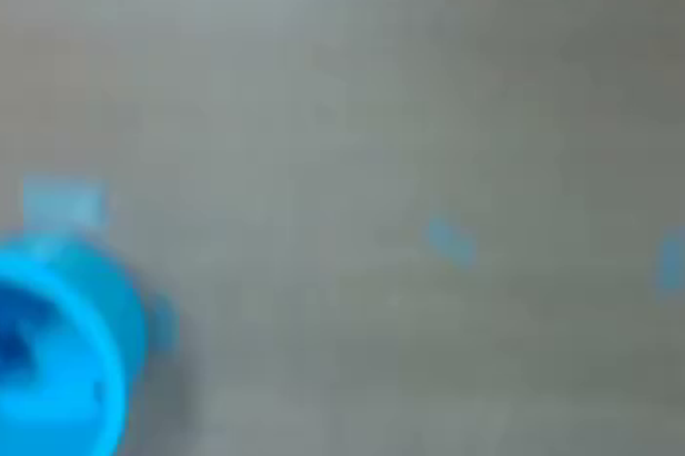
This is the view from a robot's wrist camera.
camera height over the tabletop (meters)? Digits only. 0.479
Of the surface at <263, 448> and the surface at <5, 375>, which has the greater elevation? surface at <5, 375>
